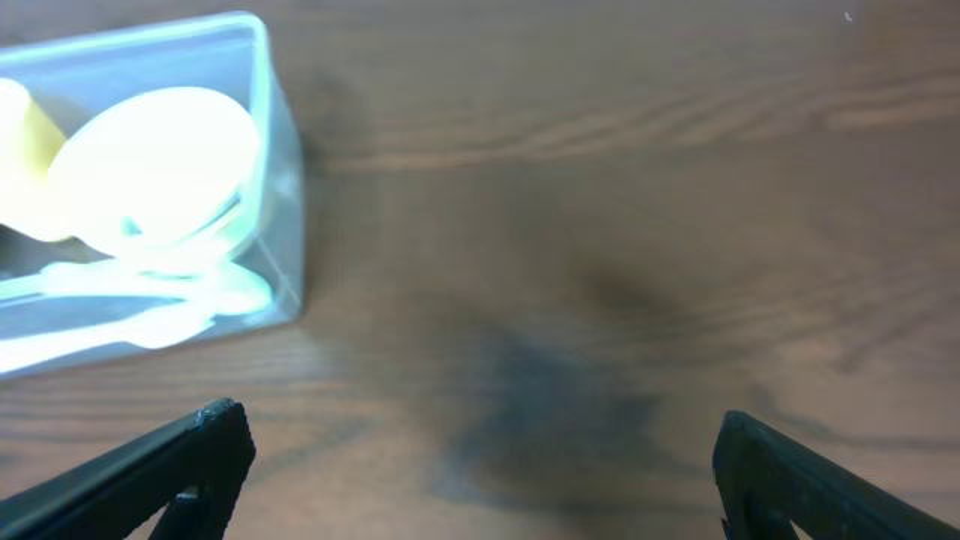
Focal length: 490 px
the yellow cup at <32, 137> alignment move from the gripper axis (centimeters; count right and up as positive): -26.5, 2.3
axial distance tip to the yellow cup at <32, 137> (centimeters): 21.9
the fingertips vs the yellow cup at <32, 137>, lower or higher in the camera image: lower
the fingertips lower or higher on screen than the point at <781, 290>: lower
